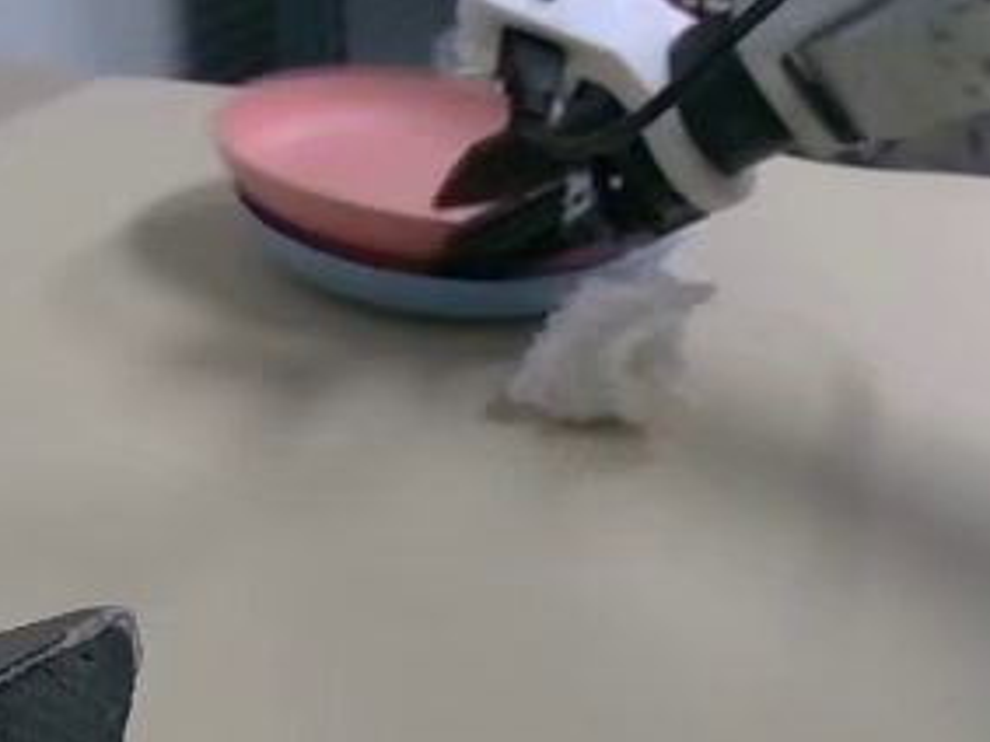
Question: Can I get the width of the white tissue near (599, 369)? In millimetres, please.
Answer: About 44 mm across.

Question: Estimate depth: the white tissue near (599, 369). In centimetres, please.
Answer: 43.4 cm.

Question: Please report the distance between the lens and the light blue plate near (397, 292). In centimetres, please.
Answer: I'd estimate 50.0 cm.

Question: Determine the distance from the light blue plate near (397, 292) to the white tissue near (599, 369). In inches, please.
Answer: 4.0 in

